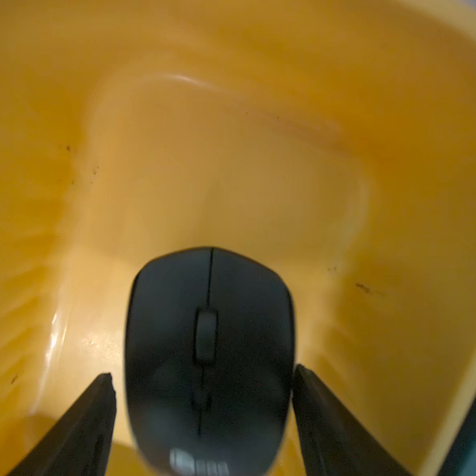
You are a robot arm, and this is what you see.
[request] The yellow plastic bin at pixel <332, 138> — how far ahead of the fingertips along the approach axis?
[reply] 7 centimetres along the approach axis.
